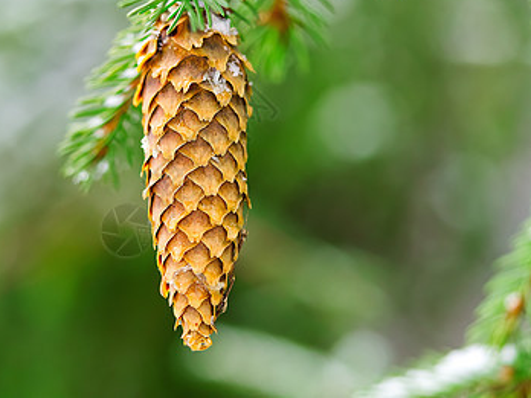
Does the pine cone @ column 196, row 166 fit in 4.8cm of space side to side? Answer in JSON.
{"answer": true}

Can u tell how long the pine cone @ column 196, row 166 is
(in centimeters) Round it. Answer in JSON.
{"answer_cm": 12}

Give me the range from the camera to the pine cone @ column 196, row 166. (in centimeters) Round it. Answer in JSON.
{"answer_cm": 36}

